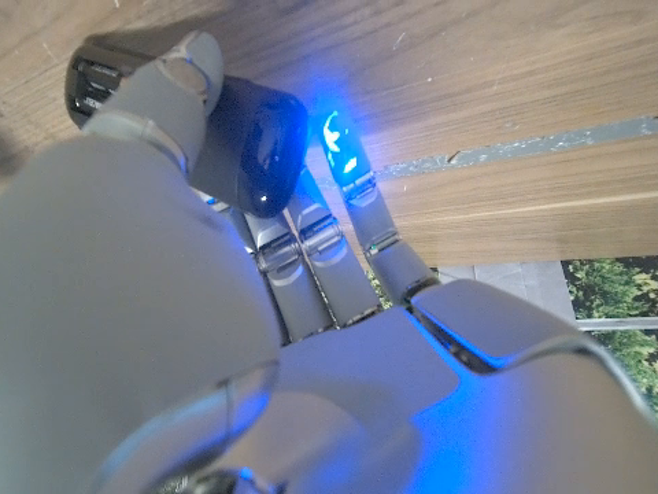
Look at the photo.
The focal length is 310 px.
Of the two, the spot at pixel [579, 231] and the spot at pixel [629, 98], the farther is the spot at pixel [579, 231].
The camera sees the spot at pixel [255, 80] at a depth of 0.17 m.
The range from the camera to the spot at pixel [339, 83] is 0.17 m.
